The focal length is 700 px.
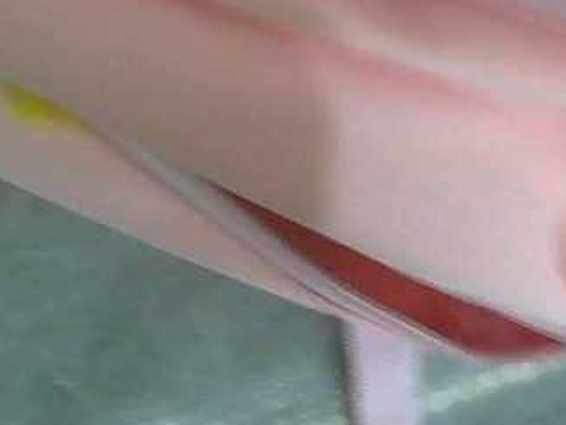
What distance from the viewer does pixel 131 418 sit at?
171 millimetres

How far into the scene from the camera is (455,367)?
0.585ft

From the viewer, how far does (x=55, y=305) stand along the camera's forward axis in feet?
0.541

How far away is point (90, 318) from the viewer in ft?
0.546

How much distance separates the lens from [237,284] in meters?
0.169

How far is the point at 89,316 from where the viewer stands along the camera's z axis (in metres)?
0.166

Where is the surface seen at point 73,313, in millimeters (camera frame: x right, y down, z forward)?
(-48, 23, 166)

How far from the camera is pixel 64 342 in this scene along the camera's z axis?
0.167m

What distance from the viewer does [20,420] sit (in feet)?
0.553

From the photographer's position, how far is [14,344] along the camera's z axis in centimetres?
16.5
